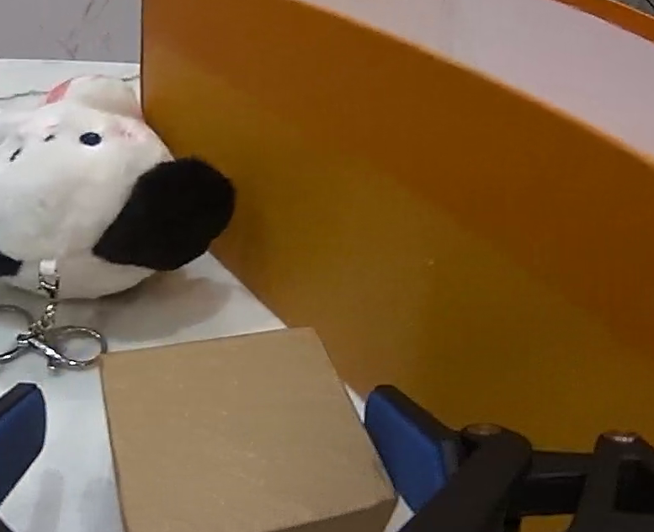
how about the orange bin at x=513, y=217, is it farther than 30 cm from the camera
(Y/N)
N
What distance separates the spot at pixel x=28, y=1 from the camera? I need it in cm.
around 115 cm
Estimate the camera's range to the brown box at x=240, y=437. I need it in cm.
around 14 cm
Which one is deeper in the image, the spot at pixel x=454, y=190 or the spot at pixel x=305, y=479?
the spot at pixel x=454, y=190
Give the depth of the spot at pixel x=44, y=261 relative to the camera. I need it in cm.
around 19 cm
